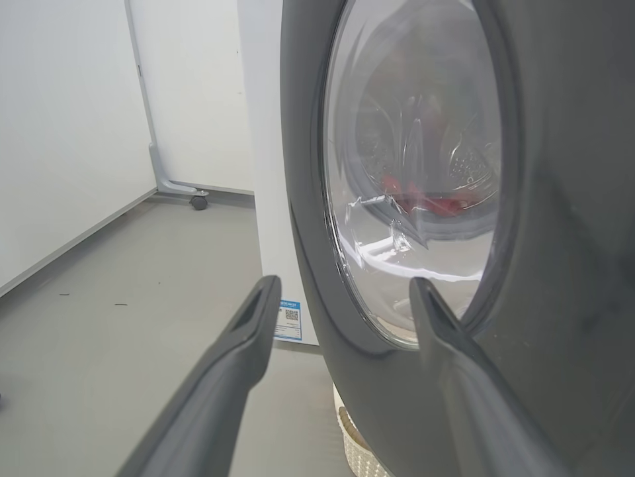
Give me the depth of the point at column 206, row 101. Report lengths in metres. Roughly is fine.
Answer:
The depth is 1.07 m.
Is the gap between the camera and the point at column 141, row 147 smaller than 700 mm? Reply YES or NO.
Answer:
NO
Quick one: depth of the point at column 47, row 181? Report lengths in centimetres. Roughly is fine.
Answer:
Maybe 84 cm.
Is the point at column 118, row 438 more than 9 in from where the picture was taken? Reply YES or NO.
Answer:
YES
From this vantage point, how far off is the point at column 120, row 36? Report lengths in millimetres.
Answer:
955 mm or so.
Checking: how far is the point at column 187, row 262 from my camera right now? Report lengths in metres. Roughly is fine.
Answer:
0.94 m or so.
